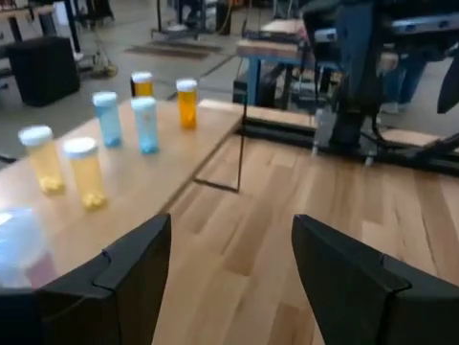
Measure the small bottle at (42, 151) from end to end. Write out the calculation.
True size ≈ 6.8 cm
Edge pixels: (32, 127), (60, 192)
Size in the image = √((60 − 32)² + (192 − 127)²) = 71 px
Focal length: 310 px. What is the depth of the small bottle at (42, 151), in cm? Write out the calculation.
Distance from the camera = focal length × true size / size in the image = 310 × 6.8 / 71 = 29.7 cm
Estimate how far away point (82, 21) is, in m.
4.53
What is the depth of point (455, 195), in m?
0.54
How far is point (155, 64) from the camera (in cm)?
406.2
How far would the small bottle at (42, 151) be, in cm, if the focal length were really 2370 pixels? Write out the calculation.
Distance from the camera = focal length × true size / size in the image = 2370 × 6.8 / 71 = 227.0 cm
